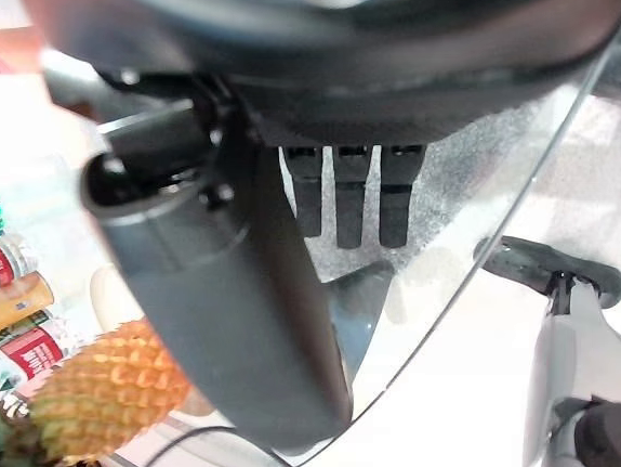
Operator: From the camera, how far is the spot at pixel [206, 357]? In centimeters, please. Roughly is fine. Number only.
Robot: 6
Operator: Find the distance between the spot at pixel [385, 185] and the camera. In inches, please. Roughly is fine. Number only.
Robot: 6
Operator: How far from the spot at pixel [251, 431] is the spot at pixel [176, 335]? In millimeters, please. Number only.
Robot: 38
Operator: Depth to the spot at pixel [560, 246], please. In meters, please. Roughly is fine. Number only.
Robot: 0.51
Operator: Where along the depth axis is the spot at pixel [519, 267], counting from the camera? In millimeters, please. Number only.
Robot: 526
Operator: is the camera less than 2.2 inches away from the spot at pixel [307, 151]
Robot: no
